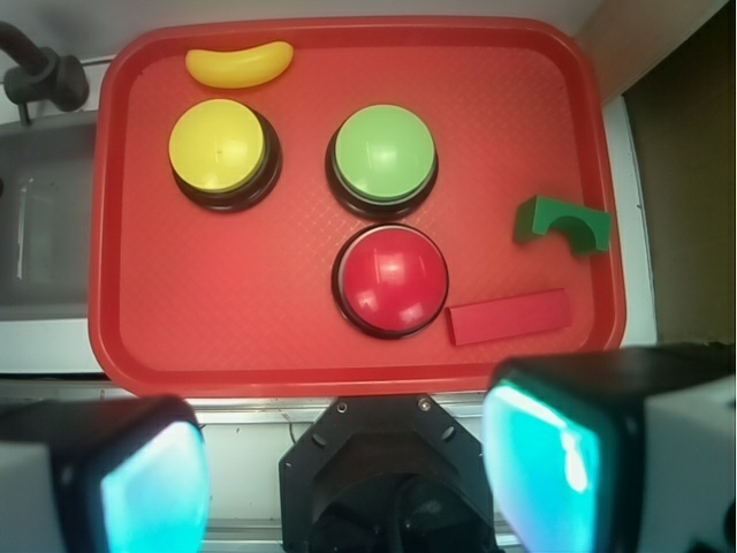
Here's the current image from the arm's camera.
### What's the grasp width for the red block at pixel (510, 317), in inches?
1.2 in

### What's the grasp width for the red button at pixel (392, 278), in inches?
3.2 in

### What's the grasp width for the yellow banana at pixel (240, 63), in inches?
1.1 in

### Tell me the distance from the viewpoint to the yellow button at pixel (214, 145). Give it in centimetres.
26.7 cm

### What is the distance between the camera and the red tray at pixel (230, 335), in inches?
11.4 in

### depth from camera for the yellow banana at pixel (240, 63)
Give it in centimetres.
28.8 cm

